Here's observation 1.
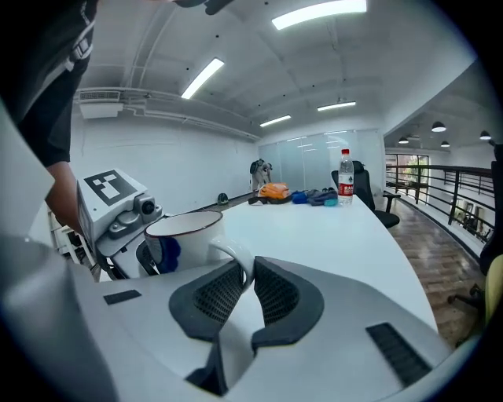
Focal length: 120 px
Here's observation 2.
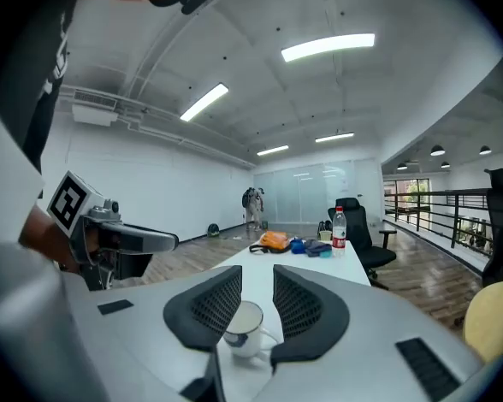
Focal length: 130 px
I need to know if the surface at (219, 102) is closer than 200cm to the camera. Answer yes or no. no
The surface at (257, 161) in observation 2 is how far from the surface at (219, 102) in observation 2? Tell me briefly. About 360cm.
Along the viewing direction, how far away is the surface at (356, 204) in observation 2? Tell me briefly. Approximately 144cm.
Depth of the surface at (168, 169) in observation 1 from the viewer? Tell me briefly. Approximately 301cm.
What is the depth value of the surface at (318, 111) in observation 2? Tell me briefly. That's 342cm.
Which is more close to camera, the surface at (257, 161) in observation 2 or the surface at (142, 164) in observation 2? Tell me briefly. It's the surface at (142, 164) in observation 2.
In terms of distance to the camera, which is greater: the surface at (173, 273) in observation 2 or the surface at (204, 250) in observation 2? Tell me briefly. The surface at (204, 250) in observation 2 is more distant.
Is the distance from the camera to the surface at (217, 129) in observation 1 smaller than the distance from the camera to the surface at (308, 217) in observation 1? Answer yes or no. no
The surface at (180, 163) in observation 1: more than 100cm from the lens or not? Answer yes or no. yes
